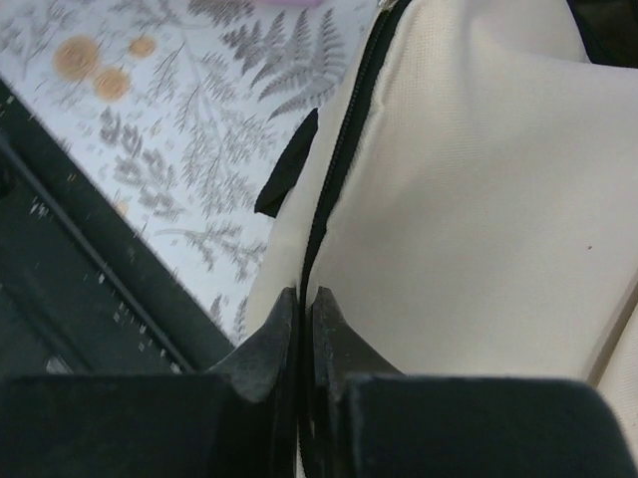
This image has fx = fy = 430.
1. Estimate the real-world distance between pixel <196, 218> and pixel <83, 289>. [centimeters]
9.7 centimeters
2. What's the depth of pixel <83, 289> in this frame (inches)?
12.1 inches
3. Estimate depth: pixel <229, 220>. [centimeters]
31.0 centimeters
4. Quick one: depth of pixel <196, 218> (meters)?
0.312 meters
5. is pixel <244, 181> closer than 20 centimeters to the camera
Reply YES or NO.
NO
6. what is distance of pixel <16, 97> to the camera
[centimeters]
34.6 centimeters
